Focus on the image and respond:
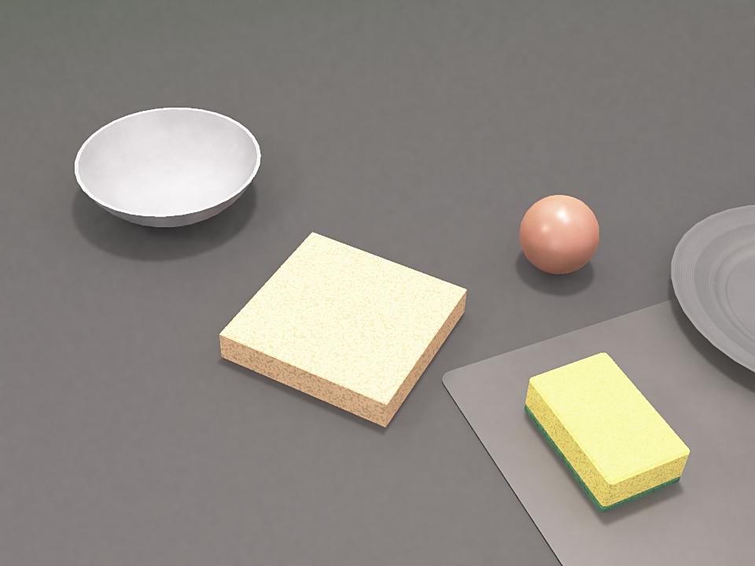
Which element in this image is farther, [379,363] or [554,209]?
[554,209]

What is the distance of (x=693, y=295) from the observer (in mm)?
868

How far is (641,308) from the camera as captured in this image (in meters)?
0.88

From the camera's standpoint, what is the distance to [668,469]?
0.72m

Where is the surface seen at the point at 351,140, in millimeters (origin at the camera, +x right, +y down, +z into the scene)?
(-25, -141, 1042)

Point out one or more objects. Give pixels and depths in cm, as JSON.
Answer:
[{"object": "sponge", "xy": [605, 431], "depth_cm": 73.2}, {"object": "bowl", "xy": [167, 166], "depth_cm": 99.4}]

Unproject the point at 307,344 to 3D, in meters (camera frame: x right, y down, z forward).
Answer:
(-0.053, 0.047, 0.799)

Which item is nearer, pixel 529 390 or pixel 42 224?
pixel 529 390

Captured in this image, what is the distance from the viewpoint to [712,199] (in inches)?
38.96

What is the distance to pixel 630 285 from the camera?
898 mm

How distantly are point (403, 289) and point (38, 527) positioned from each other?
0.33m

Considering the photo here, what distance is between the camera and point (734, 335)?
839mm

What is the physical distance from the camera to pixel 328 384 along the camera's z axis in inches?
30.58

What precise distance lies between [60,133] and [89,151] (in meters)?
0.10

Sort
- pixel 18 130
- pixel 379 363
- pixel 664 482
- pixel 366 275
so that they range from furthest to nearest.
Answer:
1. pixel 18 130
2. pixel 366 275
3. pixel 379 363
4. pixel 664 482

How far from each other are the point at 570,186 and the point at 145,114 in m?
0.41

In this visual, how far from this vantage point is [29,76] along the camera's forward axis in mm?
1110

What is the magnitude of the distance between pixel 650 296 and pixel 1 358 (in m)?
0.53
